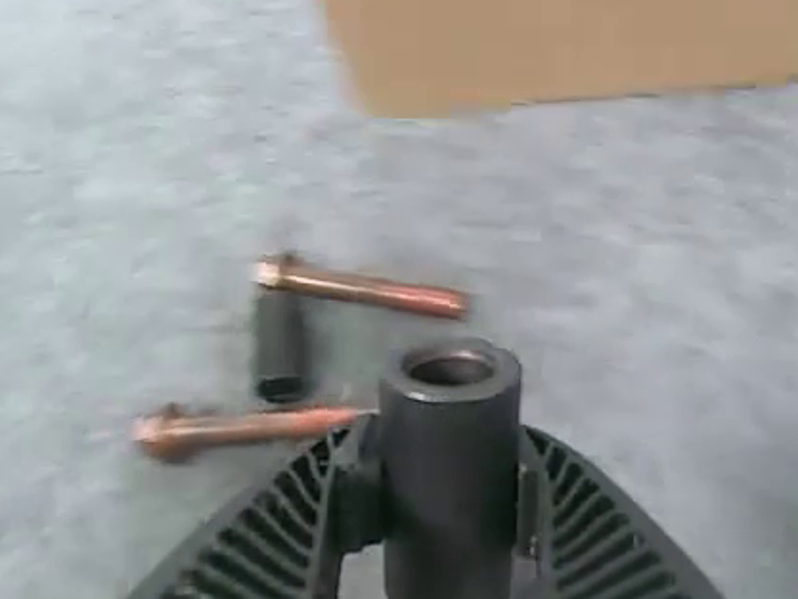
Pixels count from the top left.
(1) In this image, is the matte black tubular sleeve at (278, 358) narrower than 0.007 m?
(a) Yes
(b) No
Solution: b
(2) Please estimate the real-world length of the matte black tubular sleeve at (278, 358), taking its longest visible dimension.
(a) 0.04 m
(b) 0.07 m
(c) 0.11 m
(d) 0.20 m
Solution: a
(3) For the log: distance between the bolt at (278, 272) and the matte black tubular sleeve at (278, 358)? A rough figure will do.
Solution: 0.04 m
